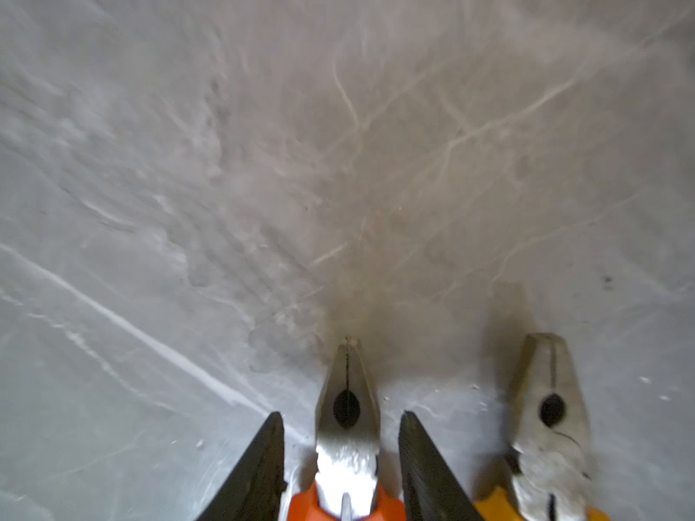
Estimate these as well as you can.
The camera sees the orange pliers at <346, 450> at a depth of 100 mm.
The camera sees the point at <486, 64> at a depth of 110 mm.
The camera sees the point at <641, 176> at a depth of 110 mm.
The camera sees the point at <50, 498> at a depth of 122 mm.
